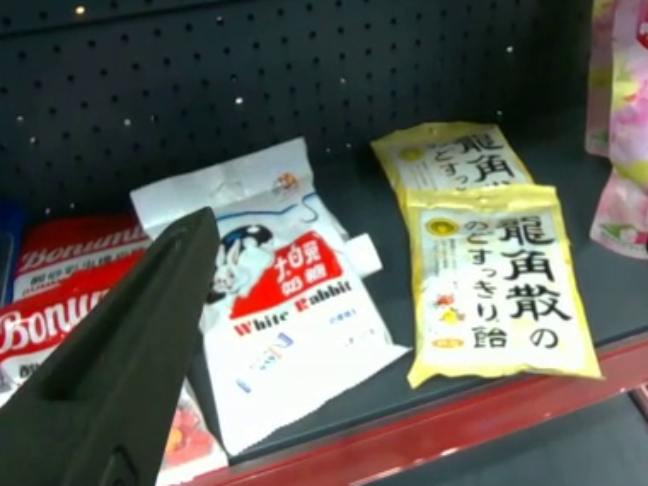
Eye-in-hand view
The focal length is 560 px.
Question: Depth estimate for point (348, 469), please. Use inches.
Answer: 14.8 in

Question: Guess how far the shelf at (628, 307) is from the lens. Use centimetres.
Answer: 41.0 cm

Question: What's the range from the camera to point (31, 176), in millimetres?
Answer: 508 mm

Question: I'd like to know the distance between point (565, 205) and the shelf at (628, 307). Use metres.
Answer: 0.117 m

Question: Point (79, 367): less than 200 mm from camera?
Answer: Yes

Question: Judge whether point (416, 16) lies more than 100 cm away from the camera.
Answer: No

